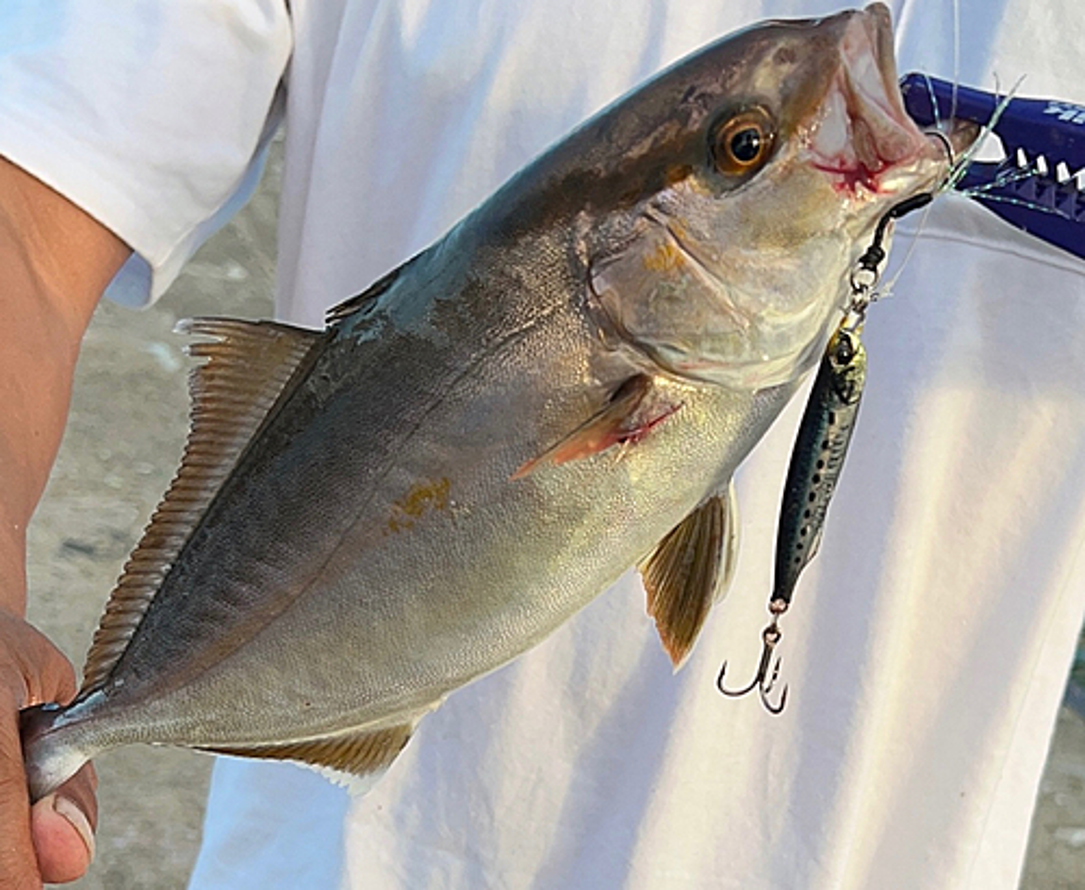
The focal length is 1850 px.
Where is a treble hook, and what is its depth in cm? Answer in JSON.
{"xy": [762, 665], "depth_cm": 44.2}
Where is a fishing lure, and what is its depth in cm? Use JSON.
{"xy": [821, 450], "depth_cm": 41.1}
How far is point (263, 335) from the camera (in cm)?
42.0
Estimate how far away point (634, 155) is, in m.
0.393
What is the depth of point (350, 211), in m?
0.558
